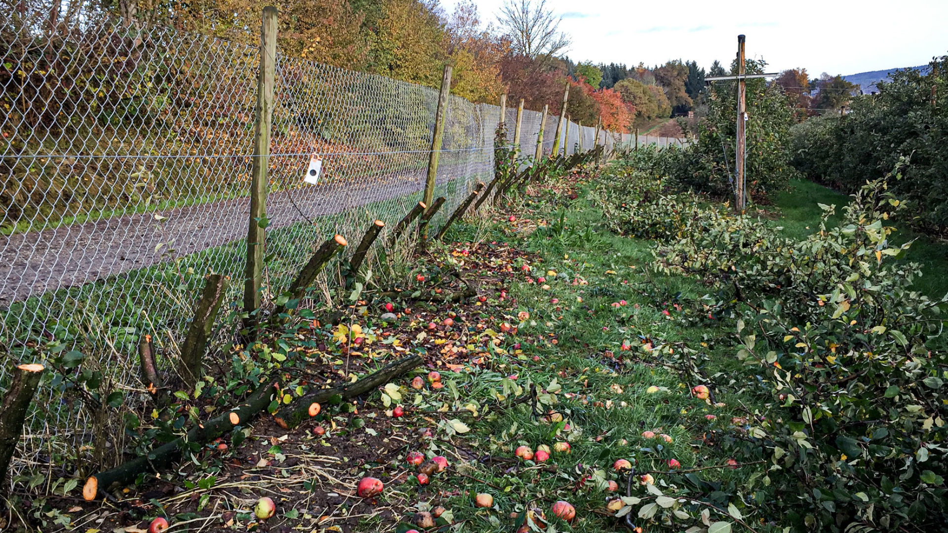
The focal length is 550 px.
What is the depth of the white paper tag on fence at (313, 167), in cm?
343.2
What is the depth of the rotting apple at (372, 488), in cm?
214.1
